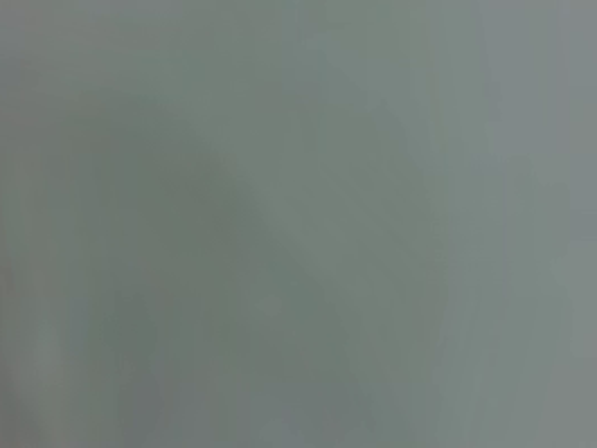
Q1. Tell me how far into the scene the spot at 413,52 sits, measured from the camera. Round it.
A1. 17 in

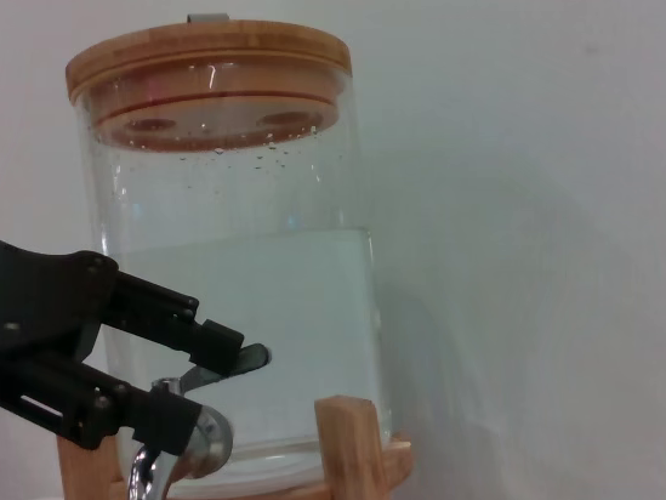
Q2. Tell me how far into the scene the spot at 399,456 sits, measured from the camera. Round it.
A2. 15 in

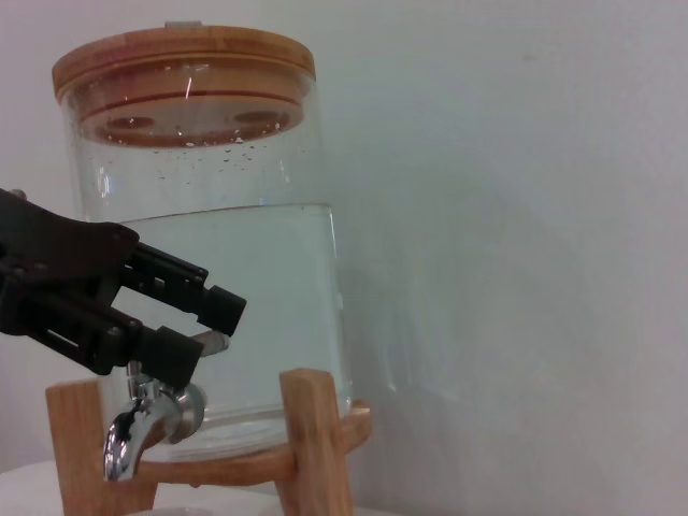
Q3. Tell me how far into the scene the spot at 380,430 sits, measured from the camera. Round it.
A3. 20 in

